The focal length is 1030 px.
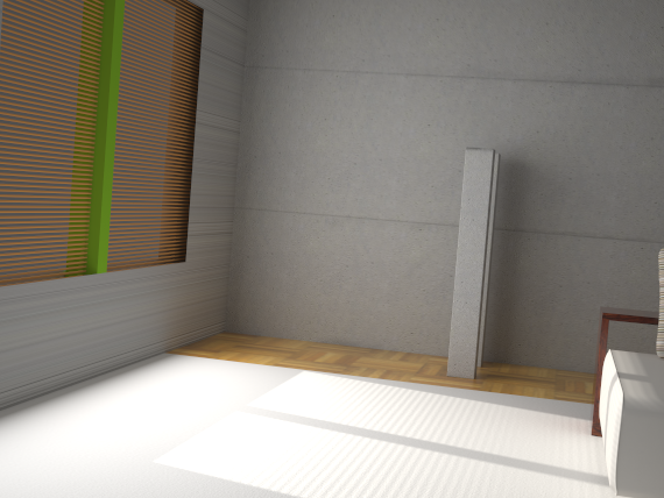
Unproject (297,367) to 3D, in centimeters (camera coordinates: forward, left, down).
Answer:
(749, 25, 86)

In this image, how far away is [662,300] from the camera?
226 inches

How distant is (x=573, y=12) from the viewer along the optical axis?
823cm

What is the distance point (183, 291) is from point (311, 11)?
2661 millimetres

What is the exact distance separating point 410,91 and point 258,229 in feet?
5.77

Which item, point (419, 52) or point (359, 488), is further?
point (419, 52)

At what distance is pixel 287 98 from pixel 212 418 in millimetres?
3853

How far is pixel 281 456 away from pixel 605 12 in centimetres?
495

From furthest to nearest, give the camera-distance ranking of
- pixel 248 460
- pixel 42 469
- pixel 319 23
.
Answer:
pixel 319 23 → pixel 248 460 → pixel 42 469

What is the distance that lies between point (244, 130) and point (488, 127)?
6.86ft

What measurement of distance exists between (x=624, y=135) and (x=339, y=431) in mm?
3934

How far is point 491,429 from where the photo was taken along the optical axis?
5.91 meters

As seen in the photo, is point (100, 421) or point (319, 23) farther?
point (319, 23)

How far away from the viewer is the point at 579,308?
327 inches

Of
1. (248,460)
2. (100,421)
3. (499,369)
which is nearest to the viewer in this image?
(248,460)

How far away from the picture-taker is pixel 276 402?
6.20 metres

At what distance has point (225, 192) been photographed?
866 cm

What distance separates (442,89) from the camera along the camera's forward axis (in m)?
8.48

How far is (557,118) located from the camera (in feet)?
27.2

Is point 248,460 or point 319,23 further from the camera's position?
point 319,23

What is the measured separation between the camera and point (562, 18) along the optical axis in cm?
825

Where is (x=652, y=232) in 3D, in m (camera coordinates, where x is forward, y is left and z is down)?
(8.16, -2.53, -0.13)

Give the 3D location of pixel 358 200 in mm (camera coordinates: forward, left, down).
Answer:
(8676, -220, -408)
